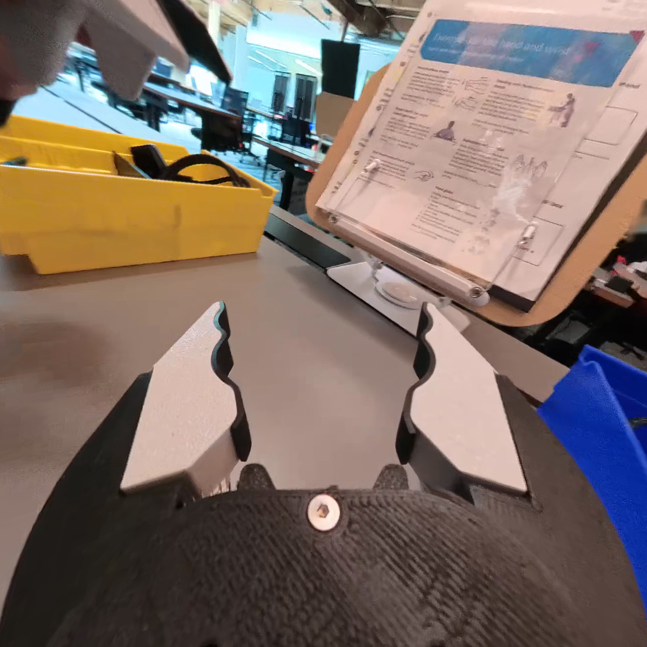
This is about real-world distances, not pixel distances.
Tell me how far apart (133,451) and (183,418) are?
1.2cm

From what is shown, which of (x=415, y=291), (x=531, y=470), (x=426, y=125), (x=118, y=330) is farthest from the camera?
(x=415, y=291)

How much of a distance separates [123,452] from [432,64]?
18.83 inches

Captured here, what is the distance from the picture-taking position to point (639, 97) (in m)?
0.260

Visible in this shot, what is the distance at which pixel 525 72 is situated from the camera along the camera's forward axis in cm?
29.7

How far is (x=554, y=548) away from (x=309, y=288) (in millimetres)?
375

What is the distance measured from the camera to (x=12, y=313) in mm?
226

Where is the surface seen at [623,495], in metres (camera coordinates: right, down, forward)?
(0.159, 0.091, 0.144)

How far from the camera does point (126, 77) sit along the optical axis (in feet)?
0.493

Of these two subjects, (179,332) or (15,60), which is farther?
(179,332)

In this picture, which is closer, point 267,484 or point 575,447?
point 267,484

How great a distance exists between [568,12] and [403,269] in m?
0.315

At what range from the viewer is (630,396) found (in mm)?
250

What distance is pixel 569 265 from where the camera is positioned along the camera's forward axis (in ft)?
0.888

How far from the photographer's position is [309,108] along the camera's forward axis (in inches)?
95.01

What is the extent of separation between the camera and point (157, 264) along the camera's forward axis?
34.6cm

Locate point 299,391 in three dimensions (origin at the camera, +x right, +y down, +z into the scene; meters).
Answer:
(-0.022, 0.062, 0.249)

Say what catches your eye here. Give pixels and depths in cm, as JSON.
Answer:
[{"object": "yellow bin", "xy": [122, 217], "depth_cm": 28.3}]
